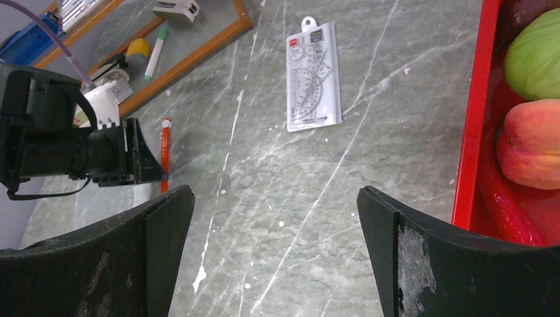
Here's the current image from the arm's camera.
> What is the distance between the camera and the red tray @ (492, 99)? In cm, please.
Approx. 32.1 cm.
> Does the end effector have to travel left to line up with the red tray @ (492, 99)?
No.
